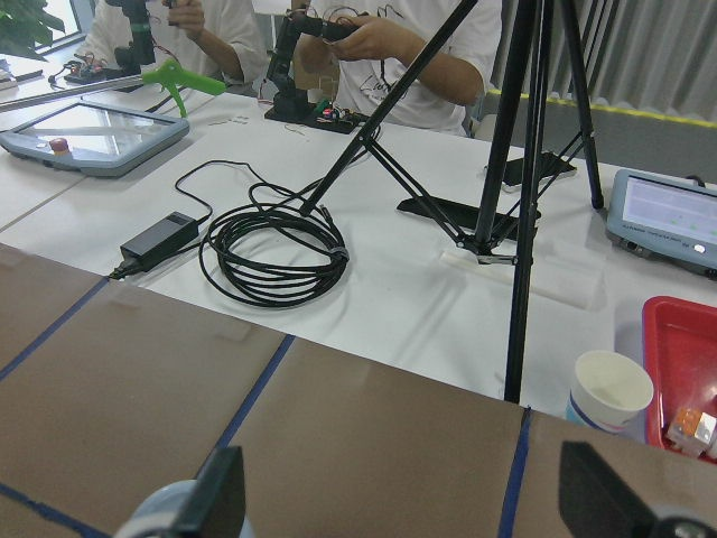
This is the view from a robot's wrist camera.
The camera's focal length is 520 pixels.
The separation between the fingertips and the paper cup @ (611, 389) measures 40.2 cm.
